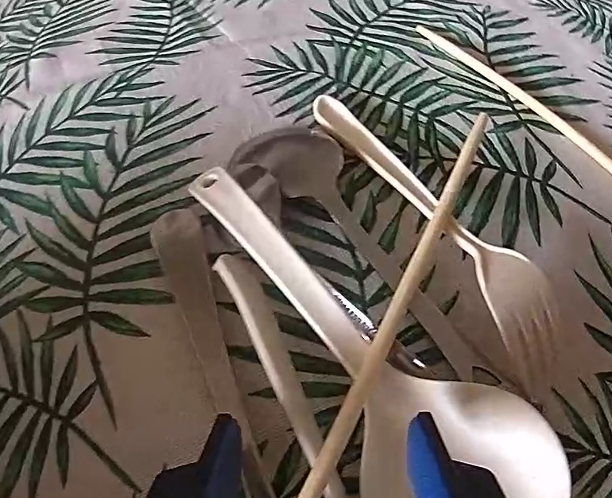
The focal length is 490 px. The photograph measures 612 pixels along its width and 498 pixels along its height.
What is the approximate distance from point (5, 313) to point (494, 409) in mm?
177

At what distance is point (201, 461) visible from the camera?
0.09 meters

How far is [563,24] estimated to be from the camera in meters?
0.27

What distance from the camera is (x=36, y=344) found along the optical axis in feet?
0.52

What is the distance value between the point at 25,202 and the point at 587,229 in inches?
9.49

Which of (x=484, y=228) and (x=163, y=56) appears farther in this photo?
(x=163, y=56)

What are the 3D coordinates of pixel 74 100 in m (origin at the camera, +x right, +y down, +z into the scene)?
(-0.124, -0.082, 0.234)

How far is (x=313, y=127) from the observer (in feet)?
0.68

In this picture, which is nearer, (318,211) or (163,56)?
(318,211)

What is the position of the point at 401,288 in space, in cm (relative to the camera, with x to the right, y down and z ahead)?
(2.9, 1.2, 14.4)

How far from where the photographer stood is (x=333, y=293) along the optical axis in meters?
0.14

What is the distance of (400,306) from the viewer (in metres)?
0.14

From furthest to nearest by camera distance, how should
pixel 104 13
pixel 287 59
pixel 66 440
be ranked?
pixel 104 13 > pixel 287 59 > pixel 66 440

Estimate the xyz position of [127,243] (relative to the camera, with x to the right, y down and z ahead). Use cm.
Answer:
(-6.9, -0.3, 18.0)

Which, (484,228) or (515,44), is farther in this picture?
(515,44)

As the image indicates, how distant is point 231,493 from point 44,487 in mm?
81

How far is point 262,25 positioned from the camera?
0.855 ft

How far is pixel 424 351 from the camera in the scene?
0.496 ft

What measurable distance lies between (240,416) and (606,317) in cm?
13.5

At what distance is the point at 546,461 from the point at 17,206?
22.4 cm

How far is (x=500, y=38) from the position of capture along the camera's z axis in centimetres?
25.2

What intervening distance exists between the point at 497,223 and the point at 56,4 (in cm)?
34.8

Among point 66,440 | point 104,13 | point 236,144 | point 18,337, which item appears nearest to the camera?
point 66,440
